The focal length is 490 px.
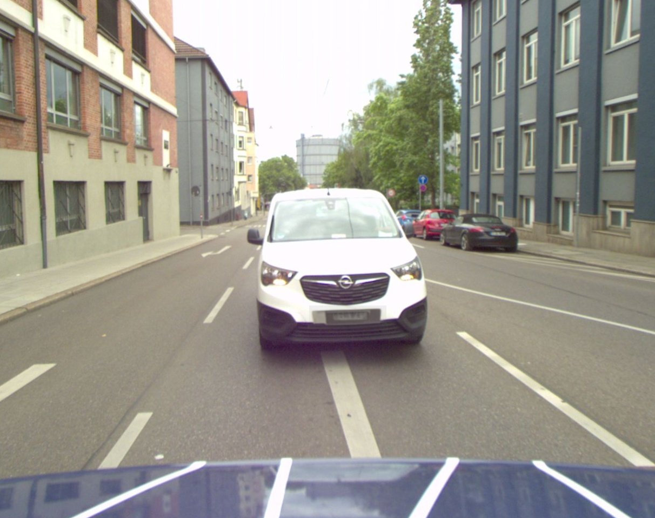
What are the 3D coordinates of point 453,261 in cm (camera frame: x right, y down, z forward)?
(366, 2, 1521)

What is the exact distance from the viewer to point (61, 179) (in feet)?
43.5

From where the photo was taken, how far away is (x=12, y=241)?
440 inches

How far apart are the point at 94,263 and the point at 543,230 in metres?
17.0

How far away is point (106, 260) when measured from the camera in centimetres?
1545

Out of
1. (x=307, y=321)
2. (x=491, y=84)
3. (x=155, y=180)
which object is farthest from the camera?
(x=491, y=84)

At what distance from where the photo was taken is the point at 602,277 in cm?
1258

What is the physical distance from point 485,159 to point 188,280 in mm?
19394

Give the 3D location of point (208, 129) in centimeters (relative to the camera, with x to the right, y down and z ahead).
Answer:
(-988, -1056, 3854)

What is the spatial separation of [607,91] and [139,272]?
15858 millimetres

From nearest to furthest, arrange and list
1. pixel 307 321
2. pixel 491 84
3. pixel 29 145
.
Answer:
1. pixel 307 321
2. pixel 29 145
3. pixel 491 84

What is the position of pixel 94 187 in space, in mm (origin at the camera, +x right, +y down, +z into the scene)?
(-7835, -2380, 15672)

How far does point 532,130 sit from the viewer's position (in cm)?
2204

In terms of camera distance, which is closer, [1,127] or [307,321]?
[307,321]

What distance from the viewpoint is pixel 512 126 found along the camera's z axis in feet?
75.5

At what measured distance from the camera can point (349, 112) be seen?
60937 millimetres

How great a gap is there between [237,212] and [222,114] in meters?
16.2

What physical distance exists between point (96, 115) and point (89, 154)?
1514 millimetres

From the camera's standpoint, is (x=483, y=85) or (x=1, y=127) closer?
(x=1, y=127)

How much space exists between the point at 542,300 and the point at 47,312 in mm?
8690

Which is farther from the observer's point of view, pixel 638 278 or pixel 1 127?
pixel 638 278

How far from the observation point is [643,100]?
48.1 feet

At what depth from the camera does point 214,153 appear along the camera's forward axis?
41.7m
